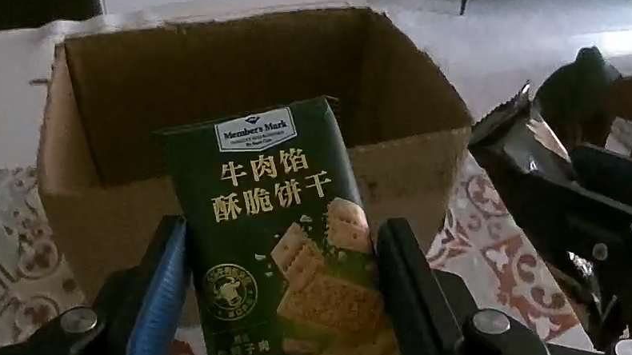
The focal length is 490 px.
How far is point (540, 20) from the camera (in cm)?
240.3
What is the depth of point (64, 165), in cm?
25.7
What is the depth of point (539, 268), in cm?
34.9
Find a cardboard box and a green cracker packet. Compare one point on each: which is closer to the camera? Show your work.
Cardboard box: at (118, 85), depth: about 33.9 cm
Green cracker packet: at (300, 342), depth: about 10.2 cm
Compare the depths: 10.2 < 33.9
Closer: green cracker packet
